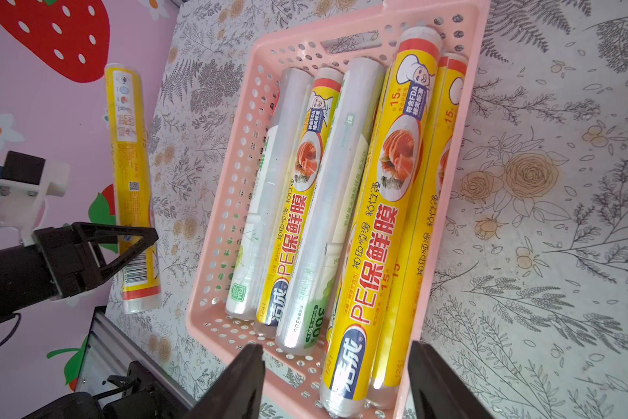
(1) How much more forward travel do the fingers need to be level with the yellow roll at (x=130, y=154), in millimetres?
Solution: Roughly 251 mm ahead of the tips.
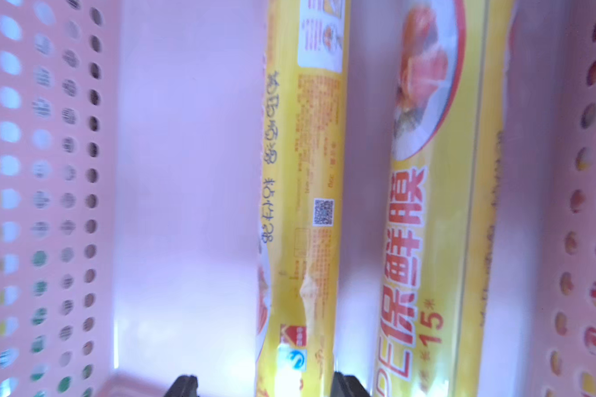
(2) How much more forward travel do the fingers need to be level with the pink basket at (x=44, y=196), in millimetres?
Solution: Roughly 88 mm ahead of the tips.
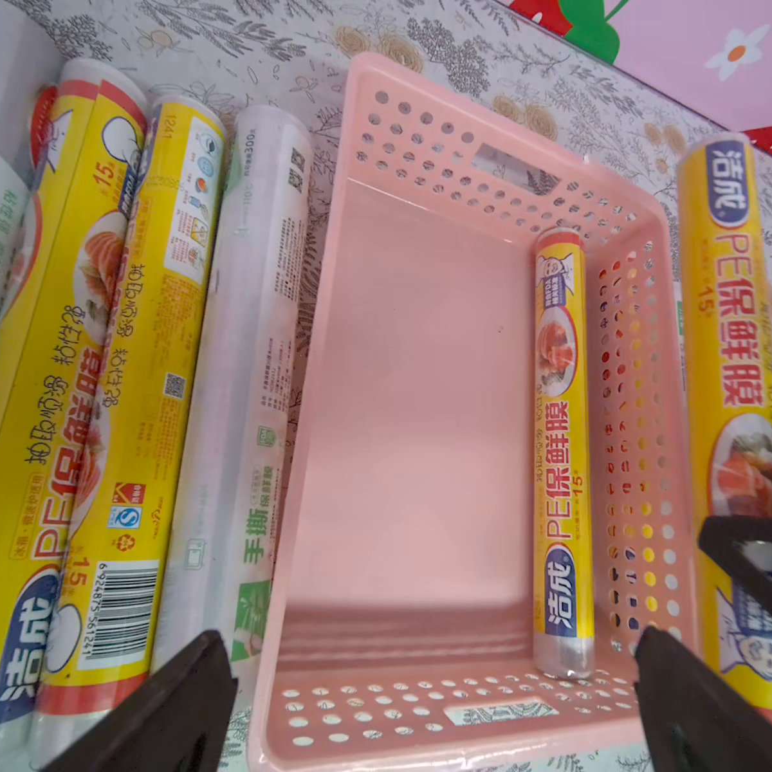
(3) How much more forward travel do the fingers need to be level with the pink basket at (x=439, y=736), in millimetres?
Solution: Roughly 45 mm ahead of the tips.
